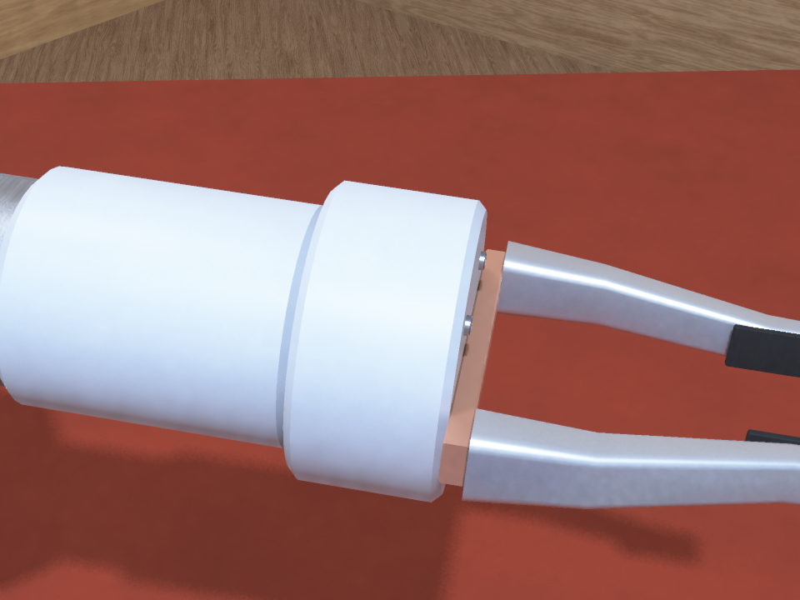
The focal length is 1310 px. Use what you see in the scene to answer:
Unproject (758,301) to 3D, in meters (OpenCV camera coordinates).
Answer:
(0.201, 0.001, 0.737)

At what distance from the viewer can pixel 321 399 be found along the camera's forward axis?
304 millimetres

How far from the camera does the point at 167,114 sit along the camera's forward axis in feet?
3.06

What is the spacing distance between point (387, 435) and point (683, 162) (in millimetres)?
626

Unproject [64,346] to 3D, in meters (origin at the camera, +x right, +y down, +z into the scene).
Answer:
(-0.081, 0.011, 0.316)

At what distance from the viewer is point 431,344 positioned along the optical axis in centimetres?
29.9

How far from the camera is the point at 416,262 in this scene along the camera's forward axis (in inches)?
11.98

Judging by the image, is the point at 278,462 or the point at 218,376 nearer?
the point at 218,376

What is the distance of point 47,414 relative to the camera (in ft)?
2.07

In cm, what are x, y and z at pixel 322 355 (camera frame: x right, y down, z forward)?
(-1.8, 1.3, 30.1)

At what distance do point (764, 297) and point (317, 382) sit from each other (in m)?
0.49

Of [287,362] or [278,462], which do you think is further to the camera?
[278,462]

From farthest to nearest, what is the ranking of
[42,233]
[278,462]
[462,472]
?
[278,462] > [42,233] > [462,472]

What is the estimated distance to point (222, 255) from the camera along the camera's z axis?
0.31 meters

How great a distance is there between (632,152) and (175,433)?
418mm

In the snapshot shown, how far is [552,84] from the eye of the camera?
3.273ft

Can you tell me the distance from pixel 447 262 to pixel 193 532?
297 millimetres

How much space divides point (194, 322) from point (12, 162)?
0.59 meters

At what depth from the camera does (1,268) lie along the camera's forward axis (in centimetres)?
31.6

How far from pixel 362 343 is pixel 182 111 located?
67.0 centimetres

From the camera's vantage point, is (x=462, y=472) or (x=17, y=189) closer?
(x=462, y=472)

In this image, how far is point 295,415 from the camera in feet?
1.00

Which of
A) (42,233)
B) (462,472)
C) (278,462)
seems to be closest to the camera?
(462,472)
